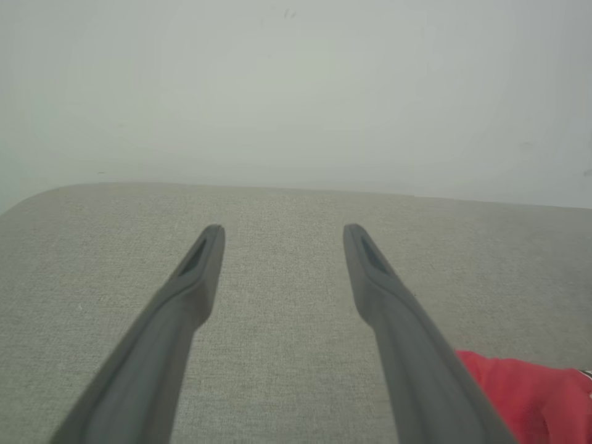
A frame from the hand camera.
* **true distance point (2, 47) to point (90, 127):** 19.3 centimeters.
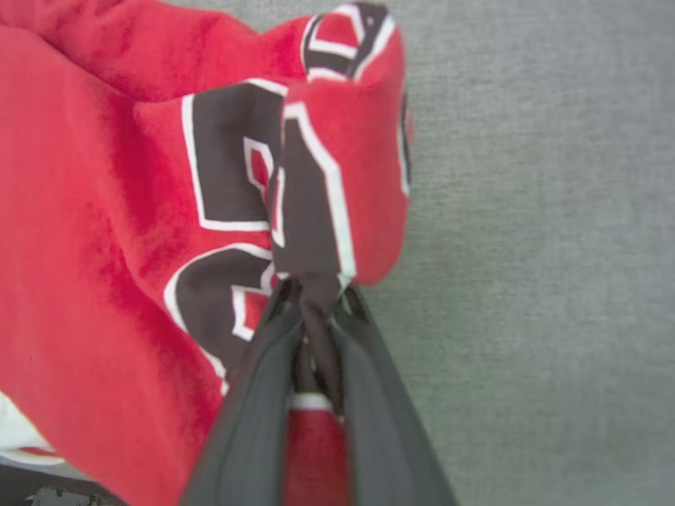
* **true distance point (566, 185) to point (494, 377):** 7.2 centimeters.
